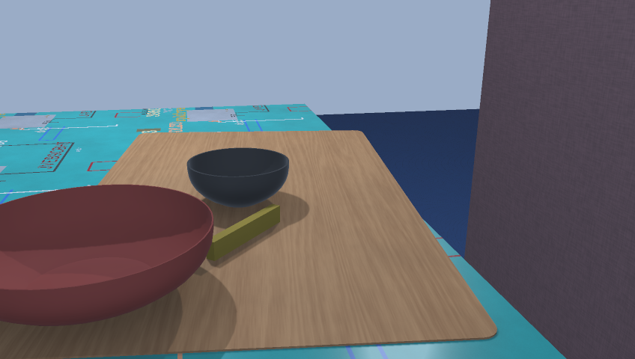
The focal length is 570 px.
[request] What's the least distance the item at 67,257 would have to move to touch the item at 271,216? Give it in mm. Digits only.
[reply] 12
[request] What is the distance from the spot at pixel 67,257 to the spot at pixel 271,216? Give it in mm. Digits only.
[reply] 164
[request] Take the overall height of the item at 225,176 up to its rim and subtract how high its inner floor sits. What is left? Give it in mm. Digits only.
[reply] 38
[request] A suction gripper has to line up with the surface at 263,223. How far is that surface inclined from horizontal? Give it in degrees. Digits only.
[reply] 90
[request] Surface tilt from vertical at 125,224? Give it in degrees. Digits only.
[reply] 49
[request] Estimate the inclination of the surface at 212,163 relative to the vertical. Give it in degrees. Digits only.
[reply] 14
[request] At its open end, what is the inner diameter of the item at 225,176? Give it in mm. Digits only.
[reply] 93
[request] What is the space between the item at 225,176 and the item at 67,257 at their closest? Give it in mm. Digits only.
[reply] 60
